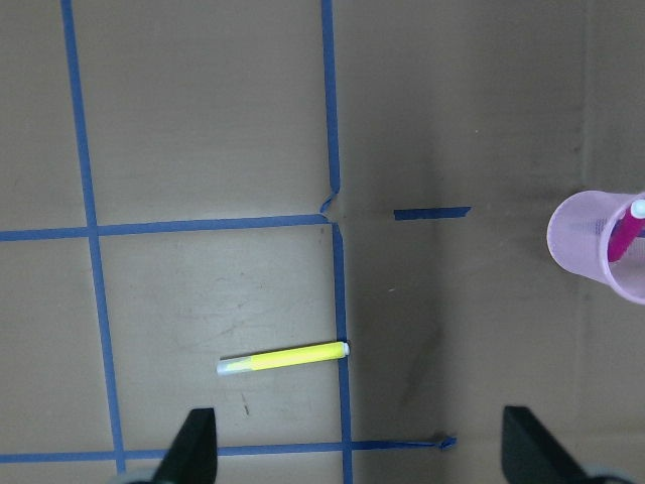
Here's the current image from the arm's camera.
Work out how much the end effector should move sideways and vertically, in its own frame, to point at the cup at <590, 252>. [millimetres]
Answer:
202 mm right; 27 mm up
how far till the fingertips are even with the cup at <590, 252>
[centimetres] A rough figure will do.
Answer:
approximately 22 cm
